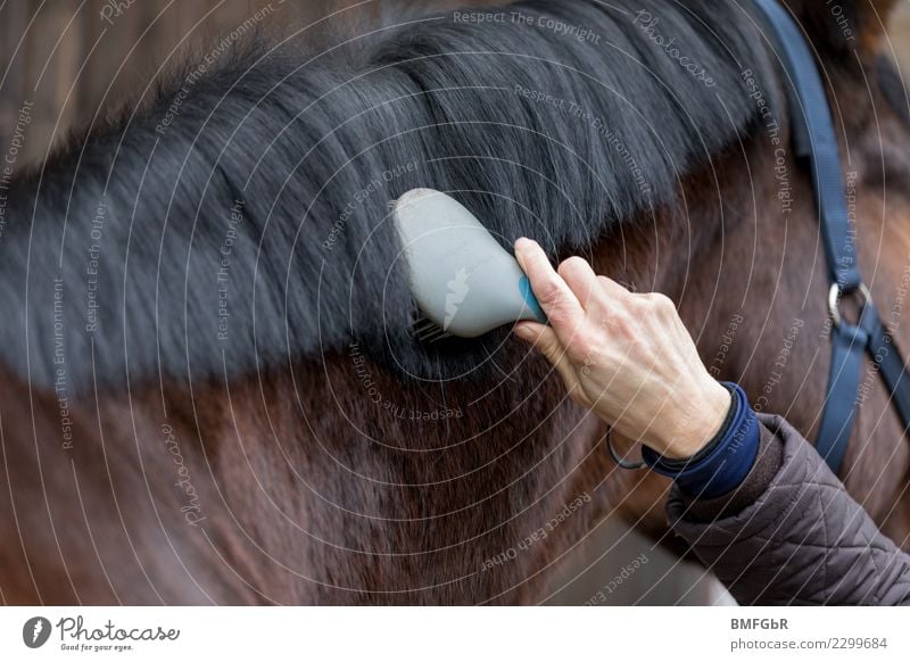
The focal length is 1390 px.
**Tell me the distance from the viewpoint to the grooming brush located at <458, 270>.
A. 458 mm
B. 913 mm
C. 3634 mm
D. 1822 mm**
B

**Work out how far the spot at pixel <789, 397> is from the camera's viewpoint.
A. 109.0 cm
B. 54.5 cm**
A

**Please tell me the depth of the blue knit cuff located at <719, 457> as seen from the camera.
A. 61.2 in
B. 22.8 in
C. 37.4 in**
C

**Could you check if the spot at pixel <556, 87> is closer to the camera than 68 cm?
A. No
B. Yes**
A

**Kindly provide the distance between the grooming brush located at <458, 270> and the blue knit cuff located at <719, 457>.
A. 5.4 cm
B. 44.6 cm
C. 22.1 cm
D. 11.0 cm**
C

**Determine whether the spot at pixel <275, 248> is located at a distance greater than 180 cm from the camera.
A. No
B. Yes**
A

